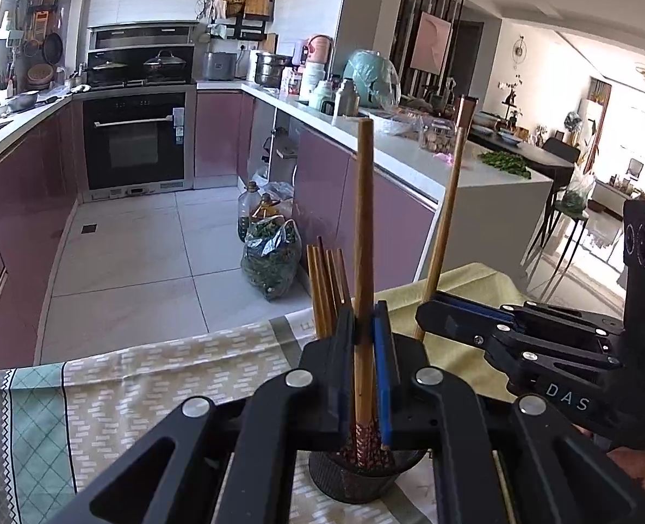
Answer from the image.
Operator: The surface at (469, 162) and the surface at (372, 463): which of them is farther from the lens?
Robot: the surface at (469, 162)
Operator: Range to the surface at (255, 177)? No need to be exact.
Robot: around 2.0 meters
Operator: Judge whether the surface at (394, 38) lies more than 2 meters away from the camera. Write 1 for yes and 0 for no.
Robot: 1
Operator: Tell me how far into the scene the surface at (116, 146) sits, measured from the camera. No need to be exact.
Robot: around 1.8 meters
